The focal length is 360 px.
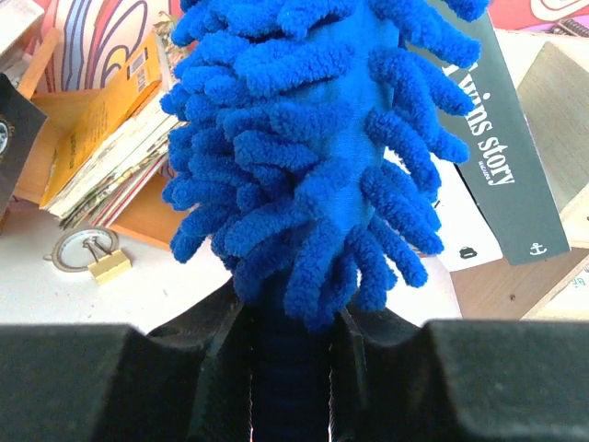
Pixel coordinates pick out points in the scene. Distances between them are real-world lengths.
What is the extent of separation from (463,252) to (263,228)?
0.688 feet

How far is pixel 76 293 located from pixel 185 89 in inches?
20.48

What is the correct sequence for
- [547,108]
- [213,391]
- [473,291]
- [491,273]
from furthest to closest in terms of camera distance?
[473,291]
[491,273]
[547,108]
[213,391]

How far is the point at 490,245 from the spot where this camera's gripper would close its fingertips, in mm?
172

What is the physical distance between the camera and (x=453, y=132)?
0.186 metres

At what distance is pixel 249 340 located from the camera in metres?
0.102

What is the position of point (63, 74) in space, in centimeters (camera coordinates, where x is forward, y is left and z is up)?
(53.5, 34.5, 21.9)

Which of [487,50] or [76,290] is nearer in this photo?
[487,50]

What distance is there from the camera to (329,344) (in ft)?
0.329

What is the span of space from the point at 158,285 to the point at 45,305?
0.150 m

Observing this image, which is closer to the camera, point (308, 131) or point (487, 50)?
point (308, 131)

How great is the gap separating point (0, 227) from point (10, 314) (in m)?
0.163

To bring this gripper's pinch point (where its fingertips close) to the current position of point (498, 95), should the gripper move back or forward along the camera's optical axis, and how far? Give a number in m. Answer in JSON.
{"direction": "forward", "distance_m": 0.020}

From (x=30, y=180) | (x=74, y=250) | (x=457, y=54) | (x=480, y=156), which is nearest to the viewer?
(x=457, y=54)

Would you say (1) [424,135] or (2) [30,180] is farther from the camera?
(2) [30,180]

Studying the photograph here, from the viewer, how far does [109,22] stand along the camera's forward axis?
504 millimetres

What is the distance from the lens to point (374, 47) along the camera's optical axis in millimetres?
87

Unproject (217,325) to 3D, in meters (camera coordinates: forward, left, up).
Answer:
(0.081, 0.017, -0.023)

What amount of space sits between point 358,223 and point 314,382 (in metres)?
0.045

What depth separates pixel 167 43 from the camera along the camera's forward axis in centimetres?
43.0

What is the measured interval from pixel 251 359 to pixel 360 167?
6.4cm

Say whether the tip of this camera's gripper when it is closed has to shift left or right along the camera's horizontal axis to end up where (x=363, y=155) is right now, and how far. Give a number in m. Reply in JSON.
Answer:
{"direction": "right", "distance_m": 0.019}

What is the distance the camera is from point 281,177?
88 millimetres

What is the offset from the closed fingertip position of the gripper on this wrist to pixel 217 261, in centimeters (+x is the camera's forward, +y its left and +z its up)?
(41.8, 11.9, -4.7)

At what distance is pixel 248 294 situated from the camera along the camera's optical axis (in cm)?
9.5

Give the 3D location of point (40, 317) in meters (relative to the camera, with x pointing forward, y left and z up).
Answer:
(0.482, 0.342, -0.130)

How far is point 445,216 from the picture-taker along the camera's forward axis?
9.13 inches
